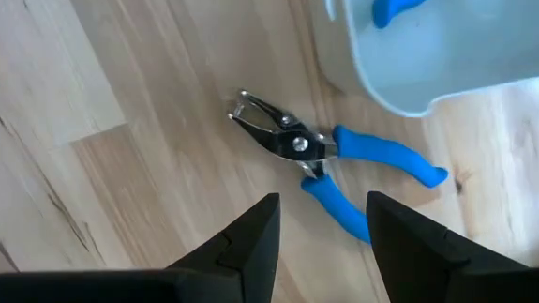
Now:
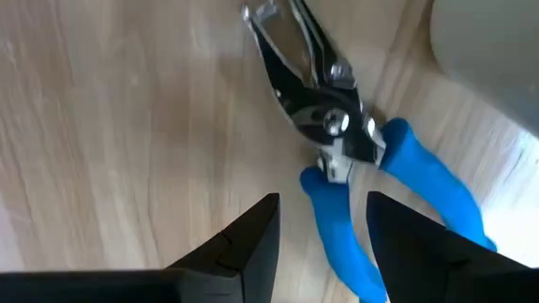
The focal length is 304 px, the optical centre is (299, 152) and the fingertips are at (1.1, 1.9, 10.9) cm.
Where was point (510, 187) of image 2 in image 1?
[435, 130]
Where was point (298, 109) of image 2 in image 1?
[277, 146]
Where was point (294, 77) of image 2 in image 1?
[267, 132]
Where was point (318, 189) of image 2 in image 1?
[313, 185]
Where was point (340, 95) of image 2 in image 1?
[295, 129]
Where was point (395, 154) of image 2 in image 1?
[342, 143]
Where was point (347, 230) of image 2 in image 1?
[344, 202]
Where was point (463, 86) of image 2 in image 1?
[363, 97]
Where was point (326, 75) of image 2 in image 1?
[283, 123]
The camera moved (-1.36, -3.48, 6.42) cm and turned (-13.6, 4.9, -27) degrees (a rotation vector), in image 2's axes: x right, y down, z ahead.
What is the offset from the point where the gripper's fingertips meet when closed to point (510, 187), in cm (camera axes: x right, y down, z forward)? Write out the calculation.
In image 1: (435, 130)
Lens distortion: small
Corrected for the turn = (435, 130) rotated by (13.6, -4.9, 27) degrees = (420, 118)
Disparity in x = 420 - 510 = -90 px
Pixels from centre = 420 - 299 = 121 px
Depth = (focal length * move right - pixels from centre * move ahead) / disparity = (304 * (-1.36) - 121 * 6.42) / (-90) = (-413.44 - 776.82) / (-90) = -1190.26 / (-90) = 13.2 cm
Right of the camera = (x - centre x) * depth / focal length = (510 - 299) * 13.2 / 304 = 9.2 cm
Down from the camera = (y - centre y) * depth / focal length = (187 - 152) * 13.2 / 304 = 1.5 cm
From the fingertips = (right, down, depth) - fingertips = (9.2, 1.5, 13.2) - (1.1, 1.9, 10.9) = (8.1, -0.4, 2.3) cm
Between the fingers? no
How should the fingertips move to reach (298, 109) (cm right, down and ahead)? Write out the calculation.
In image 1: (277, 146)
Lens distortion: small
Corrected for the turn = (277, 146) rotated by (13.6, -4.9, 27) degrees = (273, 58)
Disparity in y = 58 - 109 = -51 px
Pixels from centre = 58 - 152 = -94 px
Depth = (focal length * move down - pixels from centre * move ahead) / disparity = (304 * (-3.48) - (-94) * 6.42) / (-51) = (-1057.92 - (-603.48)) / (-51) = -454.44 / (-51) = 8.9 cm
Right of the camera = (x - centre x) * depth / focal length = (298 - 299) * 8.9 / 304 = 0.0 cm
Down from the camera = (y - centre y) * depth / focal length = (109 - 152) * 8.9 / 304 = -1.3 cm
From the fingertips = (right, down, depth) - fingertips = (0.0, -1.3, 8.9) - (1.1, 1.9, 10.9) = (-1.1, -3.2, -2.0) cm
Between the fingers? no
